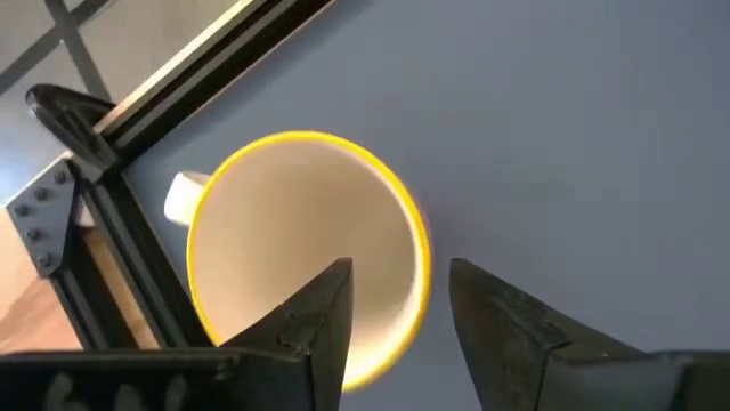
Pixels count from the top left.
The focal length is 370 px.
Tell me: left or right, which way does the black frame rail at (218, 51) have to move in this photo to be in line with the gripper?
right
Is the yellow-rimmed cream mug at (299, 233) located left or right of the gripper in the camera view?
left
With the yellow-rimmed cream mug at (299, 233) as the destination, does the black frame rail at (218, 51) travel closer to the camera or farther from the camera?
closer
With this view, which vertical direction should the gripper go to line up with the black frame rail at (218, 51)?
up
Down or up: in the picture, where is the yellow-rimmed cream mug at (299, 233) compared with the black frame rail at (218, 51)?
down
